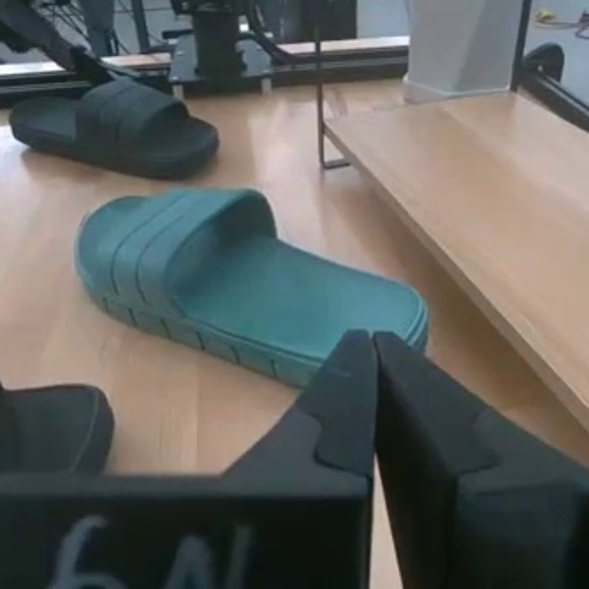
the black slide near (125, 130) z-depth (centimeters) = 51.4
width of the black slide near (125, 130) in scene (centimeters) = 9.2
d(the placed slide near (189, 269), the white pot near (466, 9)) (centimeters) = 40.8
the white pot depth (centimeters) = 56.6
